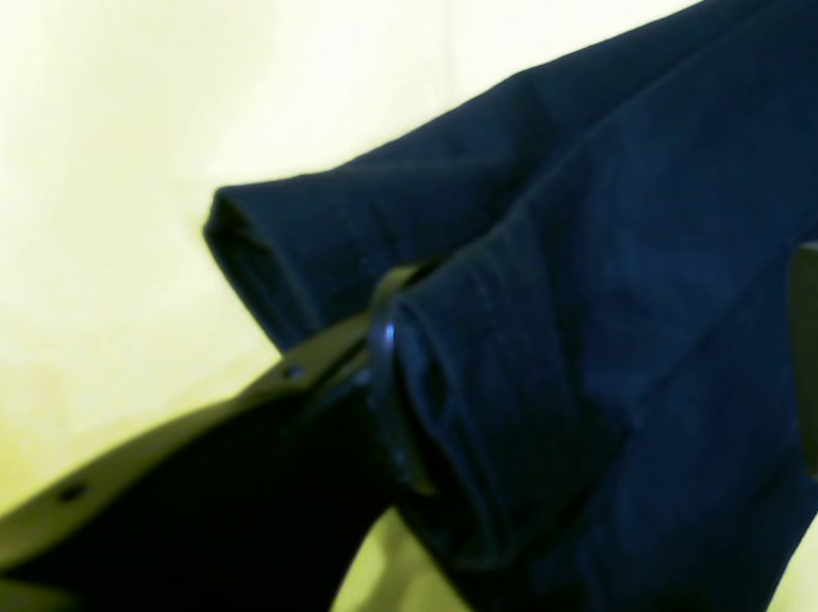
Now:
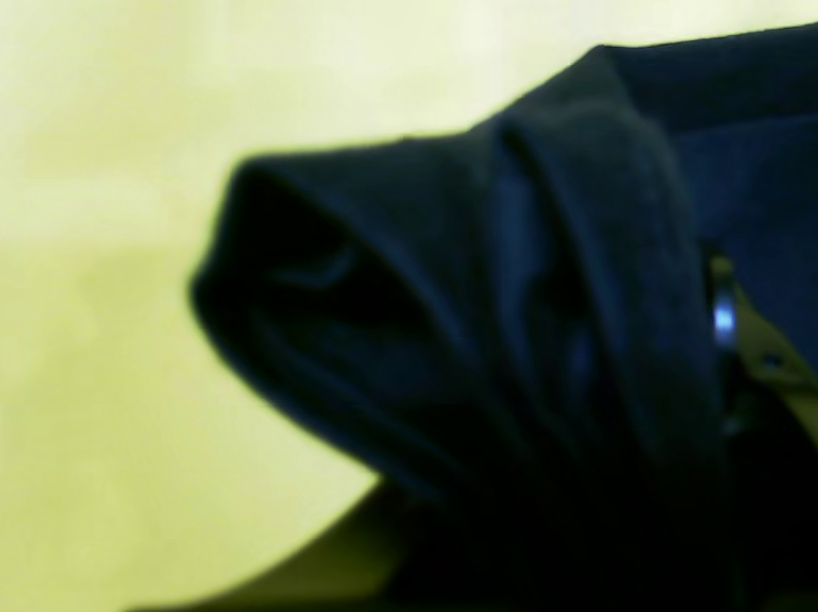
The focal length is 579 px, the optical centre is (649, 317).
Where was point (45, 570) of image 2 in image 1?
out of view
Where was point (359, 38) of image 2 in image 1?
out of view
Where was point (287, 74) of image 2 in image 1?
out of view
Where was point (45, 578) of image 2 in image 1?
out of view
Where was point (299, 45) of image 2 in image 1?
out of view
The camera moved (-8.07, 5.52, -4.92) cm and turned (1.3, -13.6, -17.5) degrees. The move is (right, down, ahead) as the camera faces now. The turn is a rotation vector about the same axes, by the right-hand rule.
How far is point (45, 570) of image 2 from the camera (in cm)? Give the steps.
Match in image 1: out of view, so can't triangulate
Depth by eye ≈ 12.0 cm
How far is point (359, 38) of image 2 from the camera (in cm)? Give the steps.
Match in image 1: out of view, so can't triangulate
Depth by eye ≈ 13.0 cm
